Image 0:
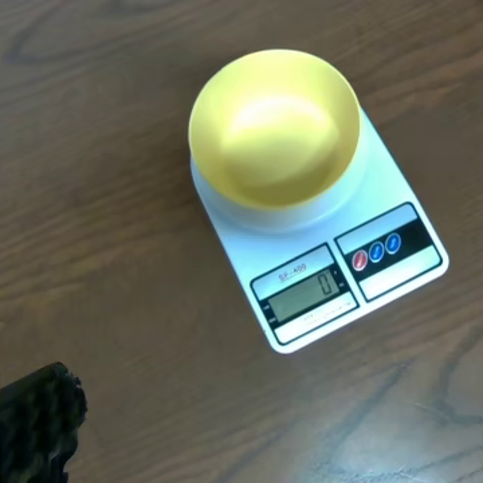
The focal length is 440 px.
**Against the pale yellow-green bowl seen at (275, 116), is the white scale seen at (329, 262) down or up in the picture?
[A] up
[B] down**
B

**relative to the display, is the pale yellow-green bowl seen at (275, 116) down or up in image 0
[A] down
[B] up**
B

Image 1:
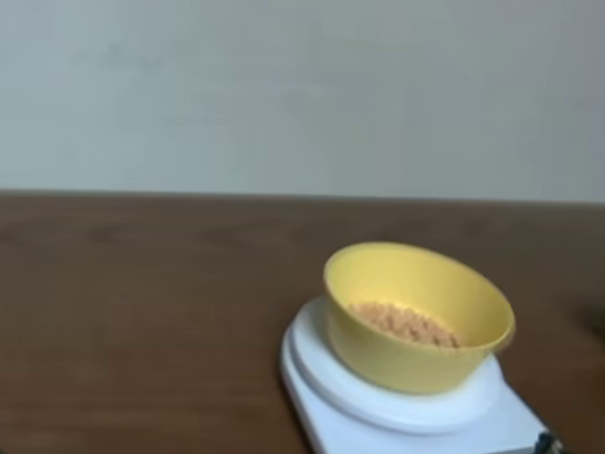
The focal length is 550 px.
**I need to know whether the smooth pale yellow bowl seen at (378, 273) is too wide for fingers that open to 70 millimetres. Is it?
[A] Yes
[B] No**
A

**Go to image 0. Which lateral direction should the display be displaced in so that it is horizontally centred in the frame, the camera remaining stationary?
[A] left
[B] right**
A

